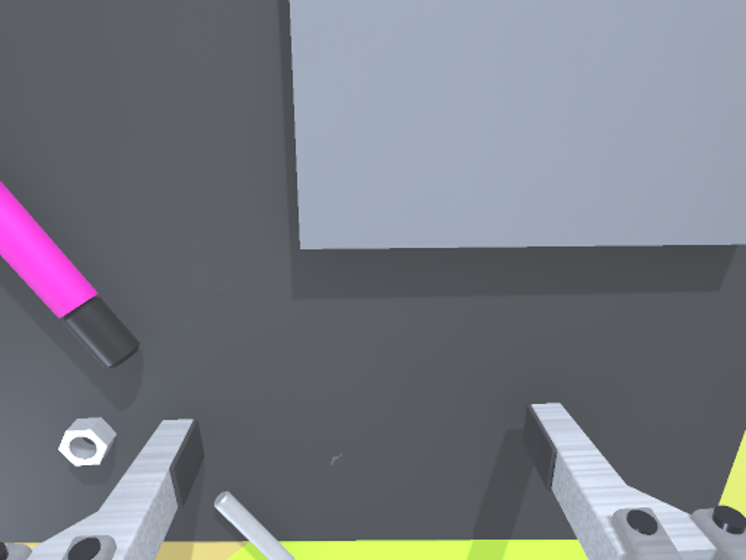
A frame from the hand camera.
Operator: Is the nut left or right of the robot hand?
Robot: Confirmed: left.
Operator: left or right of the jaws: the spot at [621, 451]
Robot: The spot at [621, 451]? right.
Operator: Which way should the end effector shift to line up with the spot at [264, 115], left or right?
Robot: That's left.
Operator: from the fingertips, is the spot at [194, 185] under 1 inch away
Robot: no
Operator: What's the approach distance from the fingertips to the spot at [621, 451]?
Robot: 0.2 inches.
